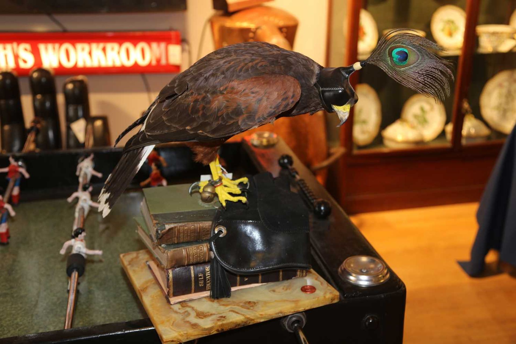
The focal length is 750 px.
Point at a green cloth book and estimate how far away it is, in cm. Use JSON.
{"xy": [177, 215], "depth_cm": 121.6}
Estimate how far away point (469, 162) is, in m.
2.715
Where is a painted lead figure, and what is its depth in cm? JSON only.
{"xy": [82, 204], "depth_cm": 152.9}
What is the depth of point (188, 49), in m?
2.483
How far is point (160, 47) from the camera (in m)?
2.414
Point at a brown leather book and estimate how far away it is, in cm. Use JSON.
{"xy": [203, 279], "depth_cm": 120.6}
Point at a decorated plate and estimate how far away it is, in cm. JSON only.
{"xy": [366, 115], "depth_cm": 261.7}
